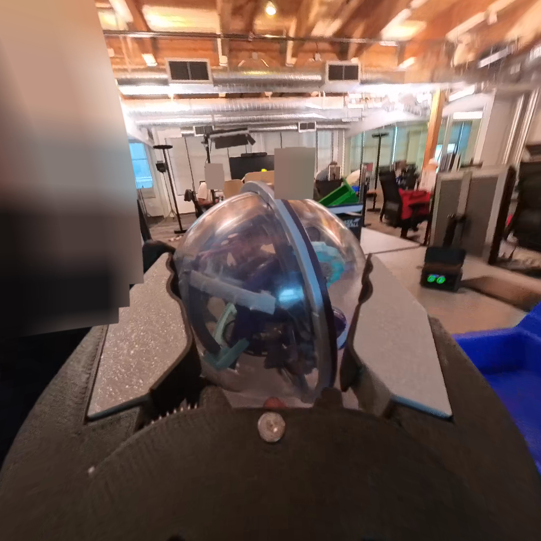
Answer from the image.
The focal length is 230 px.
Euclidean the maze ball at x=263, y=292–the point at x=396, y=467: 0.08 meters.
distant one of the point at x=396, y=467, the maze ball at x=263, y=292: The maze ball at x=263, y=292.
the point at x=496, y=361 distance to camera: 0.32 meters.
distant one of the point at x=412, y=77, the point at x=464, y=181: The point at x=412, y=77.
the point at x=401, y=224 depth: 2.75 meters.
